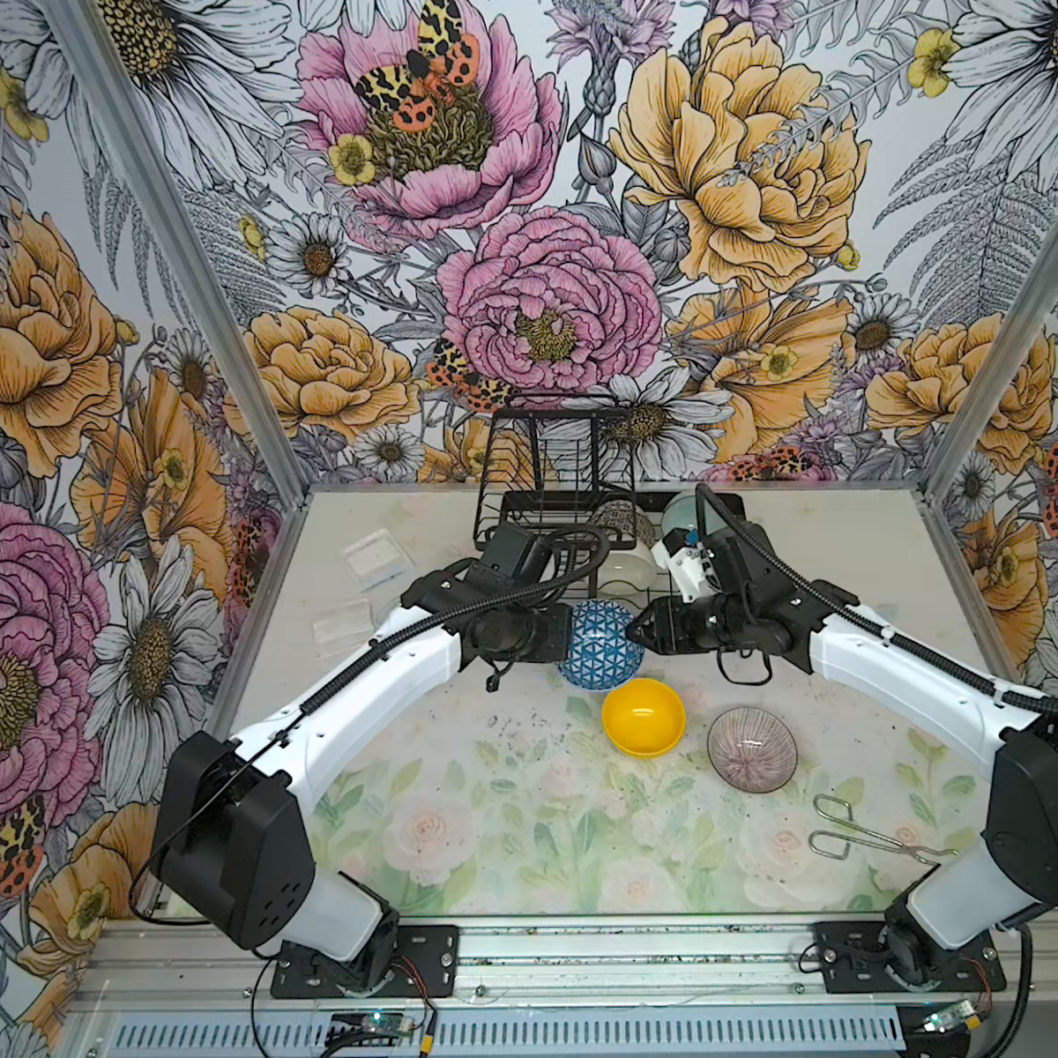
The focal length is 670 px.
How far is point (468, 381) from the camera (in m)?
1.102
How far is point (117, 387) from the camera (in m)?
0.806
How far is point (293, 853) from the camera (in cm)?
44.4
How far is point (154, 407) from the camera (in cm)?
87.6
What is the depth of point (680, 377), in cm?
110.3
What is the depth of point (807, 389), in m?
1.120
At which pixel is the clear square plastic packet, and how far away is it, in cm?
(378, 564), 112.0 cm
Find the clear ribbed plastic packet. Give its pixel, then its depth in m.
(347, 620), 1.060 m
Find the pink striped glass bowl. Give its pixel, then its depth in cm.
(750, 748), 90.7 cm
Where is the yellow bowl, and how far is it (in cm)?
(644, 718), 92.1 cm
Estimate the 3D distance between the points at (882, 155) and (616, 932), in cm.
101.7
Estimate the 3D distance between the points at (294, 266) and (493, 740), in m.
0.725
